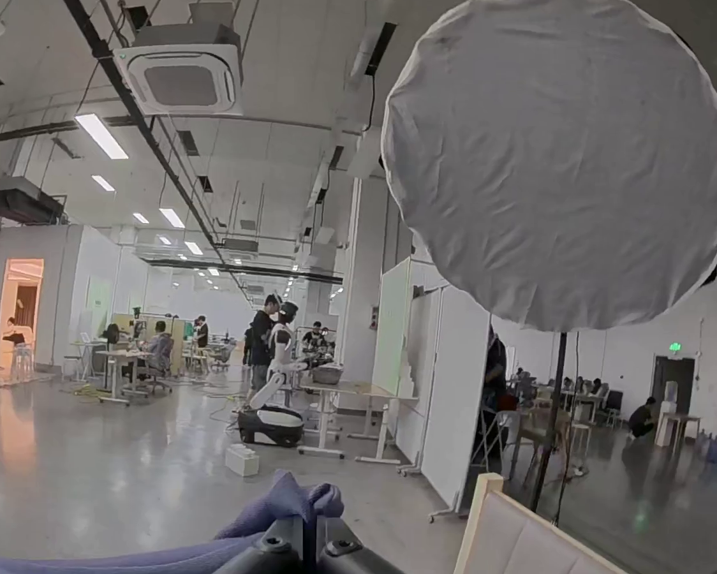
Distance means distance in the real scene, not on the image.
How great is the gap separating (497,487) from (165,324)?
20.659 feet

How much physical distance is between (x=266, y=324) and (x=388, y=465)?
206.8 centimetres

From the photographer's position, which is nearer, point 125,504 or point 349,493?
point 125,504

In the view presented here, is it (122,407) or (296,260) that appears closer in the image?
(122,407)

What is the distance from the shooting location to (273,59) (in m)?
4.447

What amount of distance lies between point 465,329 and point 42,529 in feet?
10.377

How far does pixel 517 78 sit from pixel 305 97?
5.463 metres

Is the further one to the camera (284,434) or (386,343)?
(386,343)

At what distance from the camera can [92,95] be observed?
3523 mm

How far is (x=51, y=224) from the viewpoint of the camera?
17.632 ft

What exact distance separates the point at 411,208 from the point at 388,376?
10.265 feet

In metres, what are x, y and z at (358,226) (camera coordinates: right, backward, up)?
(0.007, -6.135, 1.024)

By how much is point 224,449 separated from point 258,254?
4.663m

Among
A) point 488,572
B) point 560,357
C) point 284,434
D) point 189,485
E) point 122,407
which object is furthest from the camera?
point 122,407

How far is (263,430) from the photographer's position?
136.00 inches

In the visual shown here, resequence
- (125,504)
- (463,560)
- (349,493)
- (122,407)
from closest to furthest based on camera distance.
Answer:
(463,560) → (125,504) → (349,493) → (122,407)

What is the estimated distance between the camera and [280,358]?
370.0 cm

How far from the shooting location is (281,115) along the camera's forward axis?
5.783m

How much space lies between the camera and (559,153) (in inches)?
26.59

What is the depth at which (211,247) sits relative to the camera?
7209 millimetres

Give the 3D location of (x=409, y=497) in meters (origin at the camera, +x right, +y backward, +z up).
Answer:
(0.463, -2.584, -1.679)

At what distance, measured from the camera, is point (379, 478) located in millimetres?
2969

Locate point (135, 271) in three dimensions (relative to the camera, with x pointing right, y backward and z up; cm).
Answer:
(-453.2, -656.2, 51.0)
